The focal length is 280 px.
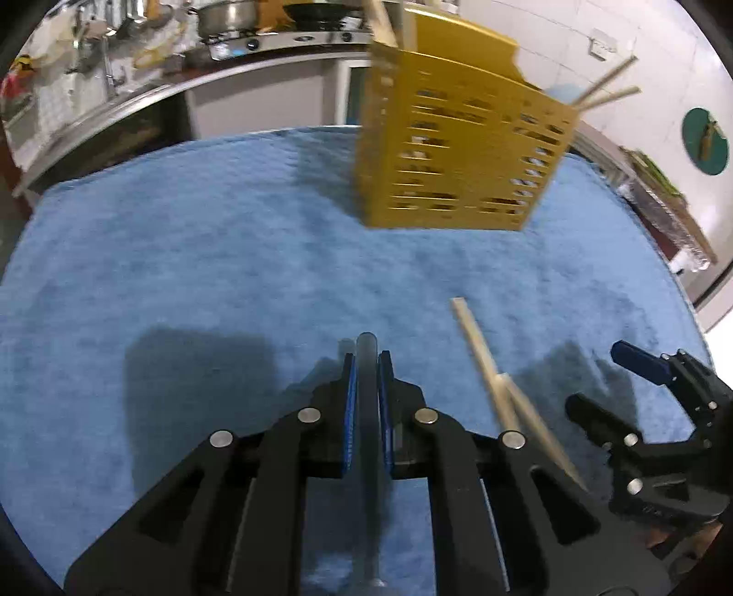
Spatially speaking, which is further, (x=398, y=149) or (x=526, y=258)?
(x=526, y=258)

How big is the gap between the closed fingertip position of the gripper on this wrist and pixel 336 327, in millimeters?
34

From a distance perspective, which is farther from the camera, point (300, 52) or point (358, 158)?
point (300, 52)

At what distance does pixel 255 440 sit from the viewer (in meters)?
0.07

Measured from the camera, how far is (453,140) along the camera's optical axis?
0.501ft

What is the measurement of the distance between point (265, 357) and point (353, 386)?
65 mm

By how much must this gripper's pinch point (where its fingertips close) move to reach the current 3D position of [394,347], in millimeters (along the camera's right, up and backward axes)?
(16, 4, -23)

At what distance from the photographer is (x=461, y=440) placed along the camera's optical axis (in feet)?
0.20

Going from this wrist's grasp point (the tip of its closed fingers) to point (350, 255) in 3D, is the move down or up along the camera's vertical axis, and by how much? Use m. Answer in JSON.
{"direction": "up", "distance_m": 0.060}

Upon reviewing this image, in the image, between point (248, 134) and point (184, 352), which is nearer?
point (184, 352)

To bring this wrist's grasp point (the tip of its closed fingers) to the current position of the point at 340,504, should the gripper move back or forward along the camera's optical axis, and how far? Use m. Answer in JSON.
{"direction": "back", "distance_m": 0.027}

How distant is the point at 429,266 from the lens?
0.631ft

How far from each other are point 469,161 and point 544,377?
0.497 ft

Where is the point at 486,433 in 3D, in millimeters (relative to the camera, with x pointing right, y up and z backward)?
(65, -76, -130)

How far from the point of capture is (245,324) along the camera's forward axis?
0.492ft

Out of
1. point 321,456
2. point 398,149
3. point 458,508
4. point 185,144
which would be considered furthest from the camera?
point 185,144

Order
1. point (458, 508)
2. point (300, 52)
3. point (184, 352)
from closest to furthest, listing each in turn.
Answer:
point (458, 508) → point (184, 352) → point (300, 52)

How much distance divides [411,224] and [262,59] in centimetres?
89.1

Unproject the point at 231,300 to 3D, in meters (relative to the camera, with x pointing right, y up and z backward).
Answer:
(-0.081, -0.004, -0.157)

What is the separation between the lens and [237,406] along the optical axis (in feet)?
0.41

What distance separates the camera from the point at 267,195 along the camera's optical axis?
0.22 metres

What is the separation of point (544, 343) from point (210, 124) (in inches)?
40.39

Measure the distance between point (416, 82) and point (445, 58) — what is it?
9.0cm

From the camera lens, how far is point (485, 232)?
22.5 cm

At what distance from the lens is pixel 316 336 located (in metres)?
0.15

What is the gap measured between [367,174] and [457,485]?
0.19 metres

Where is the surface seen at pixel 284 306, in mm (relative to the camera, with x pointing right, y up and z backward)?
(-48, -8, -160)
